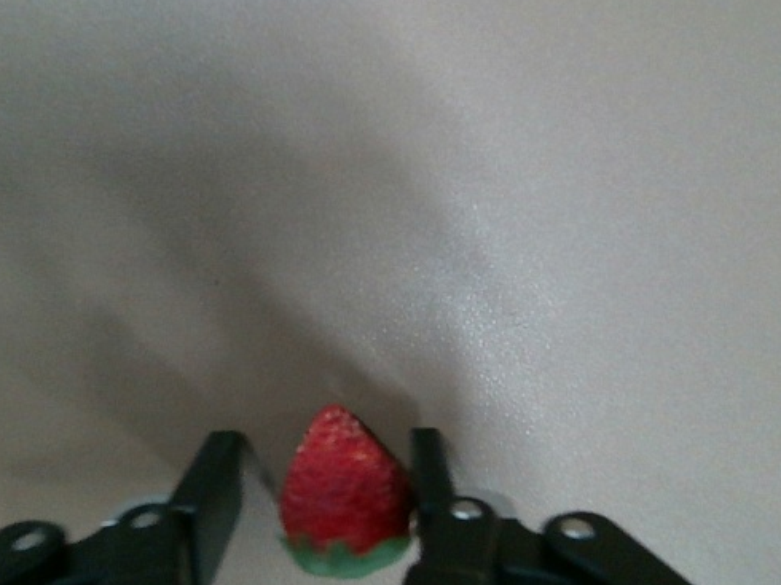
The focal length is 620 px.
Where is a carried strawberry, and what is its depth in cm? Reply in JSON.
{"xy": [348, 494], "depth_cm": 13.1}
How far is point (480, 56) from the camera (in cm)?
15.2
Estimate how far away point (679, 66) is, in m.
0.155
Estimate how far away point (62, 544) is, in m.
0.111
